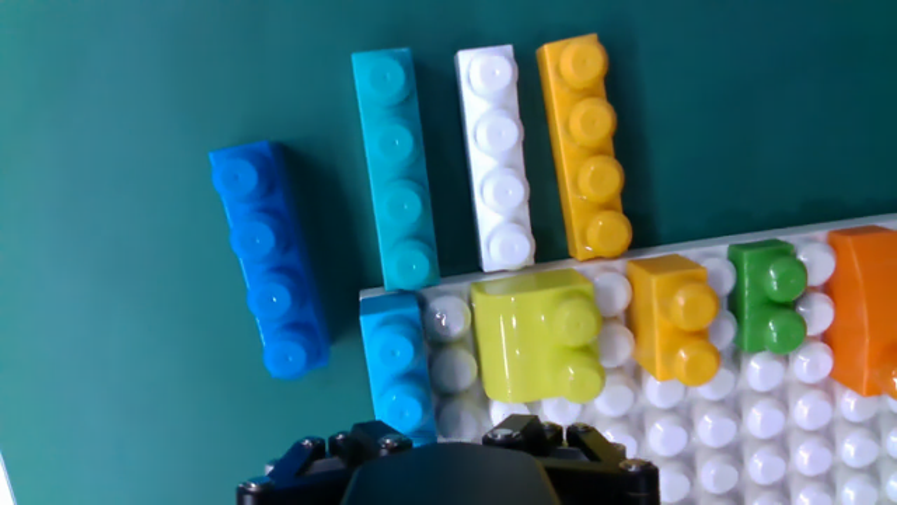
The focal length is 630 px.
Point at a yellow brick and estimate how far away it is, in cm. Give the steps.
Pixel: (674, 306)
Endpoints: (671, 255), (674, 377)
Span in pixels = sqrt((674 - 671)^2 + (377 - 255)^2) = 122 px
True span: about 6.9 cm
Distance = focal length * true span / span in pixels = 630 * 6.9 / 122 = 35.6 cm
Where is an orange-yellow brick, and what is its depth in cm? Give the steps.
Pixel: (571, 58)
Endpoints: (569, 39), (604, 255)
Span in pixels = sqrt((604 - 569)^2 + (255 - 39)^2) = 219 px
True span: about 12.1 cm
Distance = focal length * true span / span in pixels = 630 * 12.1 / 219 = 34.8 cm
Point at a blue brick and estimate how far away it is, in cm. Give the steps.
Pixel: (247, 166)
Endpoints: (241, 145), (301, 375)
Span in pixels = sqrt((301 - 241)^2 + (375 - 145)^2) = 238 px
True span: about 11.9 cm
Distance = focal length * true span / span in pixels = 630 * 11.9 / 238 = 31.5 cm
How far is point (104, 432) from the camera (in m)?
0.38
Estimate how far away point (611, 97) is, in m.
0.39
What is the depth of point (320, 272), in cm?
38.1
